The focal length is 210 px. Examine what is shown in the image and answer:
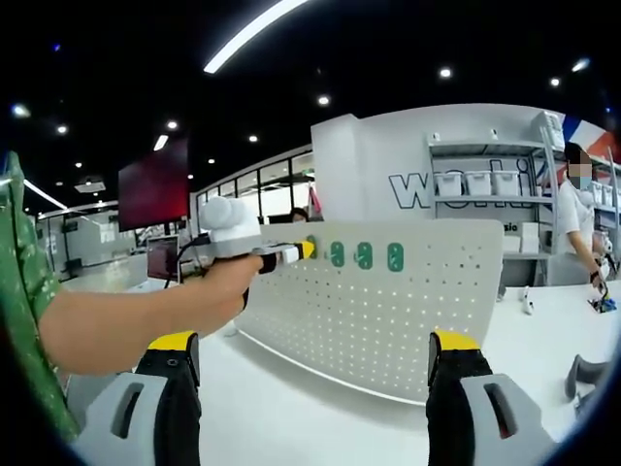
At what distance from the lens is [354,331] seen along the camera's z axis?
356mm

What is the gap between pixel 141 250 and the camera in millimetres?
3676

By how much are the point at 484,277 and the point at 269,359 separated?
0.545 meters

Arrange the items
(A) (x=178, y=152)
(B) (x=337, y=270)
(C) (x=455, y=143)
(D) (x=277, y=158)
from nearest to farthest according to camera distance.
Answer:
(B) (x=337, y=270) → (A) (x=178, y=152) → (C) (x=455, y=143) → (D) (x=277, y=158)

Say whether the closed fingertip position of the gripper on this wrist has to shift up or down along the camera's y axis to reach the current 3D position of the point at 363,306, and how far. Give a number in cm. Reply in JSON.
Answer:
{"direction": "down", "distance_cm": 6.0}

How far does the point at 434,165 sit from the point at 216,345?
8.916 ft

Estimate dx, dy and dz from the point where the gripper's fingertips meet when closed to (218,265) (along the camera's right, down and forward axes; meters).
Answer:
(-0.128, -0.024, 0.106)

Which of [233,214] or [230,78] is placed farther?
[230,78]

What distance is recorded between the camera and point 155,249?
858mm

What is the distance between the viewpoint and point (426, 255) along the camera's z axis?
263mm

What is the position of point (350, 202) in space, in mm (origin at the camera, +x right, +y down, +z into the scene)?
(495, -504, 2674)

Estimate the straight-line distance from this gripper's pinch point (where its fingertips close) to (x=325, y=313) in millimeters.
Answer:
280

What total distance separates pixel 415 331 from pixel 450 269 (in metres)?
0.118

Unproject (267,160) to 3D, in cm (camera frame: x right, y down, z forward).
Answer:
(-109.3, -188.2, 451.2)

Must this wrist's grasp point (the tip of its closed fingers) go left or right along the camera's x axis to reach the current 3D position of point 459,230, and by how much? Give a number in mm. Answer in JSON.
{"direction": "right", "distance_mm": 187}

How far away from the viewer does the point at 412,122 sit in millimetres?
2192

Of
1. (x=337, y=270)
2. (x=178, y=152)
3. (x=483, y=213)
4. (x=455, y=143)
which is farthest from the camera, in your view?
(x=483, y=213)

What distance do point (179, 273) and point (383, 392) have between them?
3.024 feet

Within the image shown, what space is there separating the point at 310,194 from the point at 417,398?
109.21 inches

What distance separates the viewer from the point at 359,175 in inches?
101.93

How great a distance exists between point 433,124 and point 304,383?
2.930 metres

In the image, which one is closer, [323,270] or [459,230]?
[459,230]

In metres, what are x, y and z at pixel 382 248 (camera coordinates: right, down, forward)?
(0.106, 0.012, 0.304)

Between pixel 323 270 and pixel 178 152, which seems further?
pixel 178 152

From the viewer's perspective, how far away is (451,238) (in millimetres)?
237

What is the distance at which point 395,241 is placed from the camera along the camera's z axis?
0.290 metres

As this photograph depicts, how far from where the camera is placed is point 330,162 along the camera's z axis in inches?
108.65
